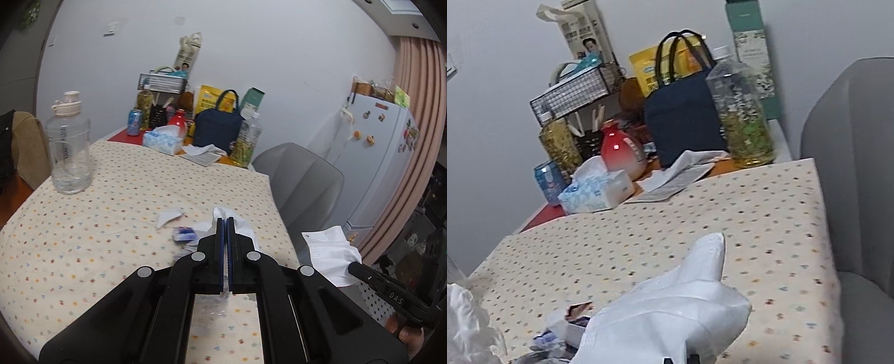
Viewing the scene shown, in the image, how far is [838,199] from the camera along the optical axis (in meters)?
0.715

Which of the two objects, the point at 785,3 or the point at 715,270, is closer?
the point at 715,270

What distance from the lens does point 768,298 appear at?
328 mm

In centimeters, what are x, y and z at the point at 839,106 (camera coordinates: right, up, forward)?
(34.4, 17.3, 69.1)

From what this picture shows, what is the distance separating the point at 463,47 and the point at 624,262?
3.882 feet

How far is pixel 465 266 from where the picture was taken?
63.58 inches

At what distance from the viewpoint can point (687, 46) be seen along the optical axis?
80.4 cm

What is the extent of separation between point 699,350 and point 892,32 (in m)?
1.095

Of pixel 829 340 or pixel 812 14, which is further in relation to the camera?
pixel 812 14

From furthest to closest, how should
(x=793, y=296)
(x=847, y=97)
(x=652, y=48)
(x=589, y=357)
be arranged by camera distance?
(x=652, y=48)
(x=847, y=97)
(x=793, y=296)
(x=589, y=357)

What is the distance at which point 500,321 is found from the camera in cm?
46.6

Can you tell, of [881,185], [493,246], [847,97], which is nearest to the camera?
[881,185]

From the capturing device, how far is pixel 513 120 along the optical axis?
124.1 cm

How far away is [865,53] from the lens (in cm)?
89.9

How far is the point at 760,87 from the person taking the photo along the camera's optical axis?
0.950 m

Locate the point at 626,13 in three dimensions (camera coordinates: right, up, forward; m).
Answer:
(-0.130, 0.523, 1.020)

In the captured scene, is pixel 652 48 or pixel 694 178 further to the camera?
pixel 652 48

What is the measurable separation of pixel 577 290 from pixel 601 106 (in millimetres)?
659

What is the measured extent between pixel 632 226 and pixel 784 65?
68.4cm

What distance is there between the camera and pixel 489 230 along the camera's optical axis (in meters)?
1.474

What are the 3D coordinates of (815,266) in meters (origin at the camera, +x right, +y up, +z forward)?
(0.154, -0.083, 0.355)

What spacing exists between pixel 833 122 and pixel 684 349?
2.299 ft

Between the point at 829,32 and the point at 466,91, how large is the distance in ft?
4.140
